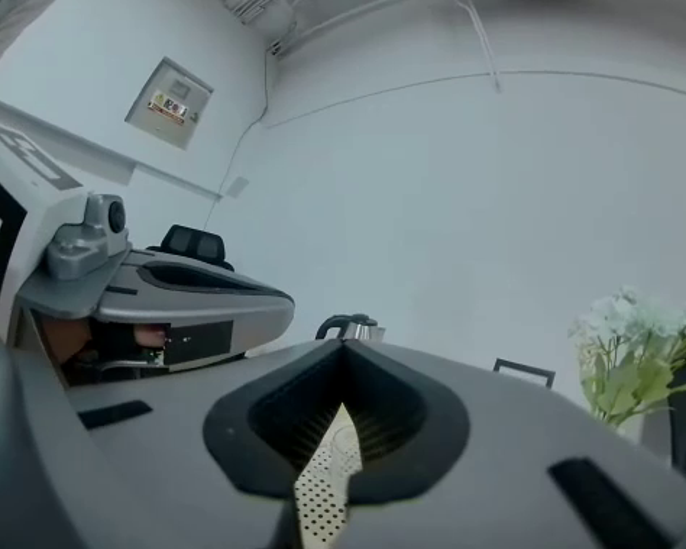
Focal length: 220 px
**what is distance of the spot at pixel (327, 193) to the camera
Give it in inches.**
Roughly 40.8 in from the viewpoint.

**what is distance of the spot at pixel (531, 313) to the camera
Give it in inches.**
Roughly 23.1 in from the viewpoint.

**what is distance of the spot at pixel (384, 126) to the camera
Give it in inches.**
Roughly 35.9 in from the viewpoint.

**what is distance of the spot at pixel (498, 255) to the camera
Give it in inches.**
Roughly 25.7 in from the viewpoint.

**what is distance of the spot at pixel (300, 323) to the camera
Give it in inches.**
Roughly 40.2 in from the viewpoint.

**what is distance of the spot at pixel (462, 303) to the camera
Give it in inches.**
Roughly 27.6 in from the viewpoint.

